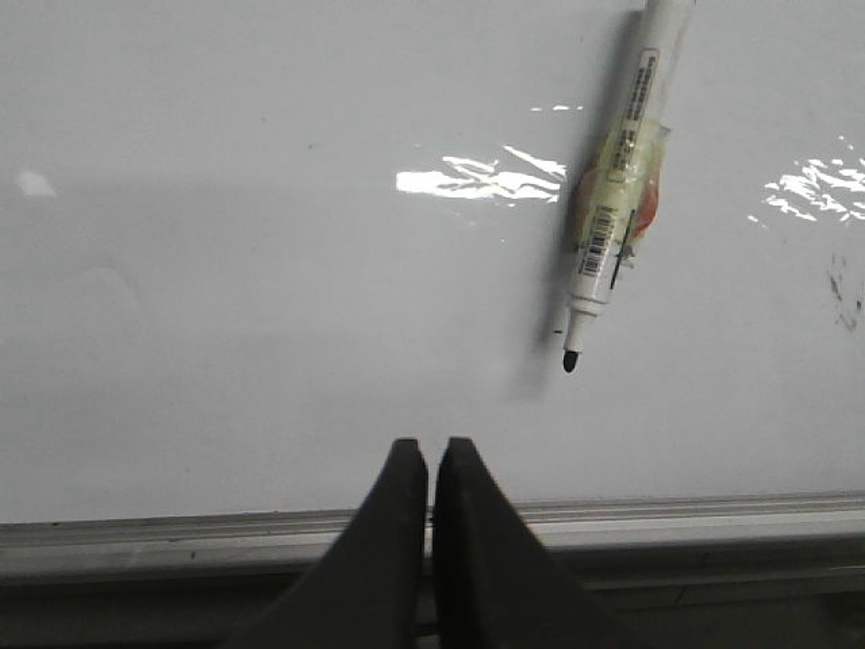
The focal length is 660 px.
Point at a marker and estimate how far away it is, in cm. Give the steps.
Position in the image: (616, 196)
Opposite edges: (584, 177), (656, 190)
Size in the image = sqrt((656 - 584)**2 + (190 - 177)**2) = 73 px
Physical size ~ 2.5 cm
Depth = focal length * physical size / size in the image = 660 * 2.5 / 73 = 22.6 cm
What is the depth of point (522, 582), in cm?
7.3
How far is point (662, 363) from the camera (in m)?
0.26
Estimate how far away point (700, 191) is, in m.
0.25
